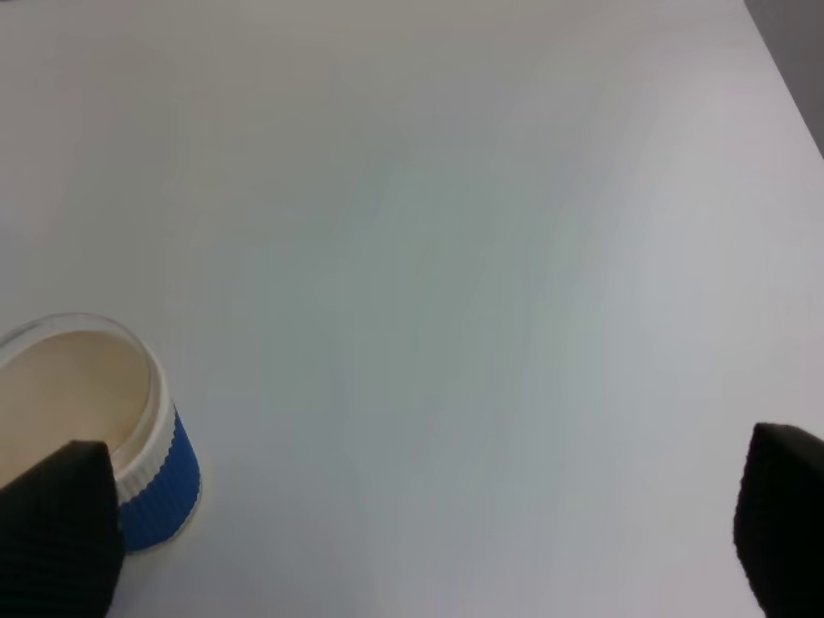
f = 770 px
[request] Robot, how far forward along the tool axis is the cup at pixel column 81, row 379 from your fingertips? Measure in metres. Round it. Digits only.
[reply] 0.17
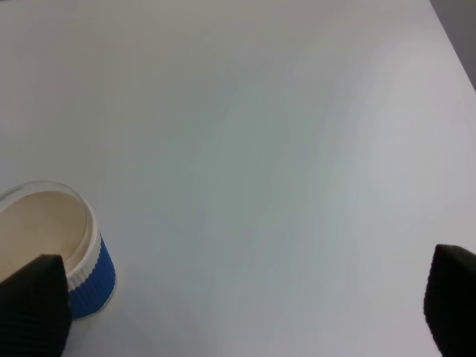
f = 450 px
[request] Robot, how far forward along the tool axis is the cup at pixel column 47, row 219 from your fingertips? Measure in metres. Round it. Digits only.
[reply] 0.17
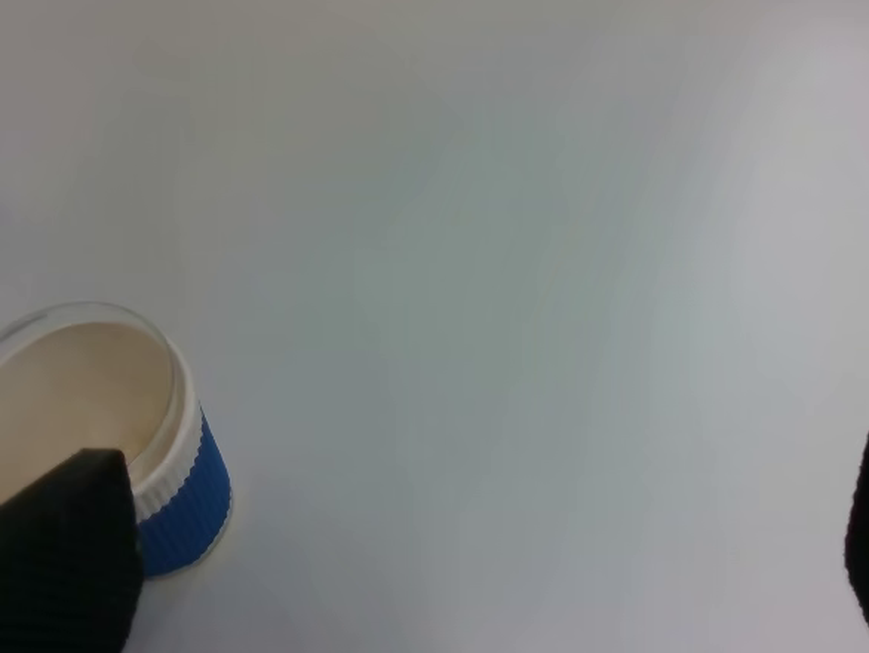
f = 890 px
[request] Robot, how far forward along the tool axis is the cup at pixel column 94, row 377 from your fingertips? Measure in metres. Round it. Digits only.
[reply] 0.17
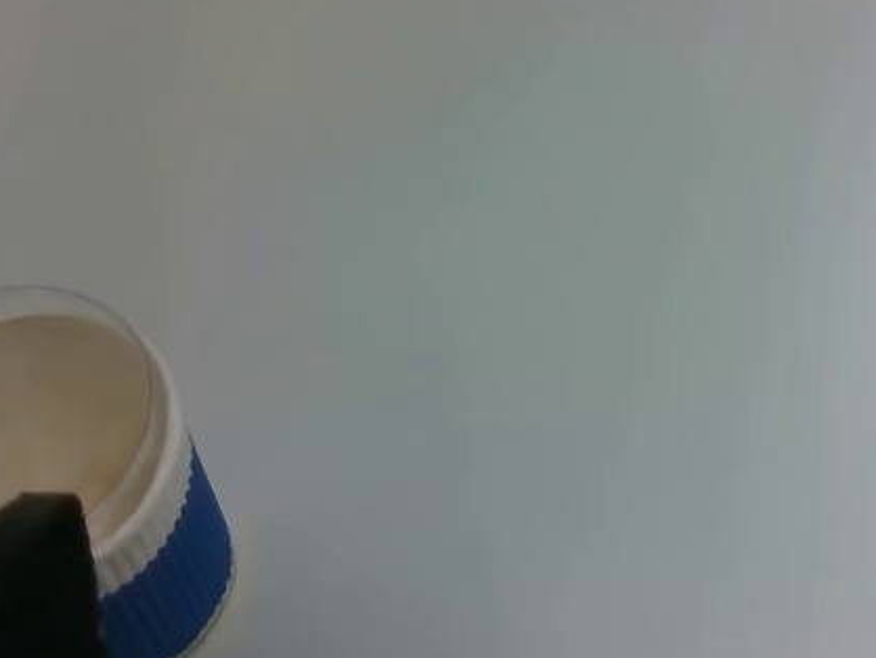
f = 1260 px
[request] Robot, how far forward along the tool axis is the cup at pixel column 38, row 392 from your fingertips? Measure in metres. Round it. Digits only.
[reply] 0.17
